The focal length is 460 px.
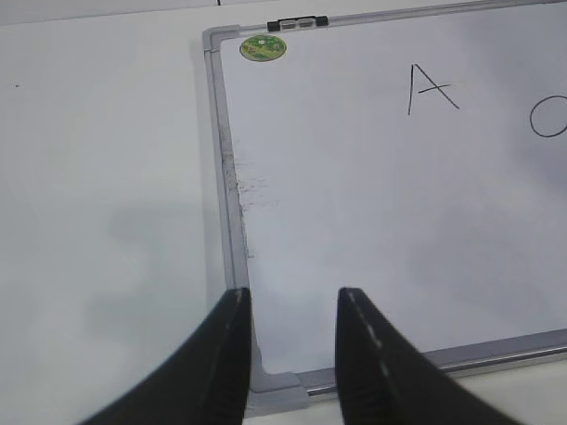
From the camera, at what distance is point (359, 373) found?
0.300ft

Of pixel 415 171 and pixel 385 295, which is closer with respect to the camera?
pixel 385 295

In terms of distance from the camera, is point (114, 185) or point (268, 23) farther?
point (268, 23)

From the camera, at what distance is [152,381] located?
0.076 metres

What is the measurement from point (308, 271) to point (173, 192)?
0.153 meters

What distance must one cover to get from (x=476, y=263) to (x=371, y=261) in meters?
0.082

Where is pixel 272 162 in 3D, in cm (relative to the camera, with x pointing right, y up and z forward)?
(-1.1, 4.7, 43.3)

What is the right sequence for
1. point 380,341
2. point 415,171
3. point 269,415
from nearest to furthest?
point 380,341 → point 269,415 → point 415,171

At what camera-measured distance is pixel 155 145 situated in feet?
1.526

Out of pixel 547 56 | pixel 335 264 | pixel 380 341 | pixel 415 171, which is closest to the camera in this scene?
pixel 380 341

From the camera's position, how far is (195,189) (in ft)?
1.400

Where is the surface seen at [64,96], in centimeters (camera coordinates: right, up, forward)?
(-24.6, 13.0, 51.5)

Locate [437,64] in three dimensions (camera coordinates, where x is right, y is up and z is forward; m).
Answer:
(0.175, 0.168, 0.517)

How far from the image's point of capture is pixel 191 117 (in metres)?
0.489

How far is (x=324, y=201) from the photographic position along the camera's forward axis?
15.86 inches

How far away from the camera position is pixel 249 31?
1.874ft

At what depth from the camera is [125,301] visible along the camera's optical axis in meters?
0.360

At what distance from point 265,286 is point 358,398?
264 mm

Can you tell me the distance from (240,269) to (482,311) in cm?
18.3

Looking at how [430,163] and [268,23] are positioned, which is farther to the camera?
[268,23]

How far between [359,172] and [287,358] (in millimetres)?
185

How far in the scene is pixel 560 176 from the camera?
0.413 metres

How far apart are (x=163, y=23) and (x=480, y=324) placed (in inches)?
20.54
